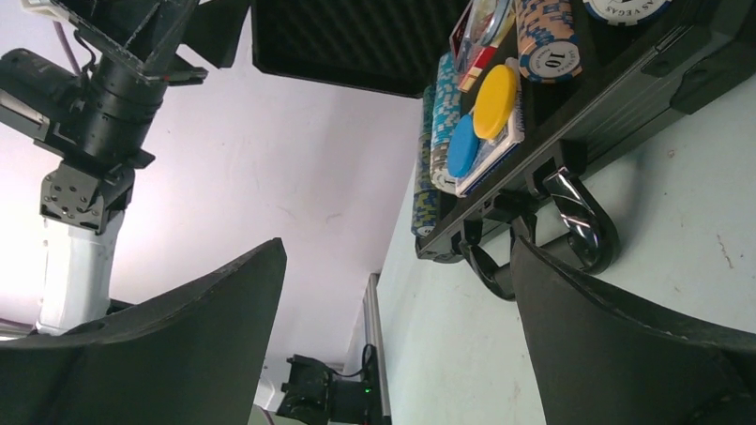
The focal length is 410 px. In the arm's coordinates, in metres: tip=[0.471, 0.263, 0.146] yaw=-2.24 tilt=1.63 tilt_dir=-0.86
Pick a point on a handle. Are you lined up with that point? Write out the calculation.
Handle: at (572, 223)
Going straight down, the gripper lands at: (685, 311)
Gap right in the picture ≈ -0.009 m
Gap up in the picture ≈ 0.055 m
Picture right, in the arm's axes = (cos(yaw), sin(yaw)) = (cos(-2.24), sin(-2.24)) = (-0.620, -0.784)
Picture up, in the arm's axes = (-sin(yaw), cos(yaw)) = (0.784, -0.620)
Move = gap right × picture right + gap up × picture up = -0.009 × (-0.620, -0.784) + 0.055 × (0.784, -0.620) = (0.049, -0.027) m
New position = tip + move = (0.471, 0.263) + (0.049, -0.027) = (0.520, 0.236) m
Distance to move = √(0.049² + (-0.027)²) = 0.056 m
Lined up (within 0.02 m)? 0.056 ≥ 0.02, so no
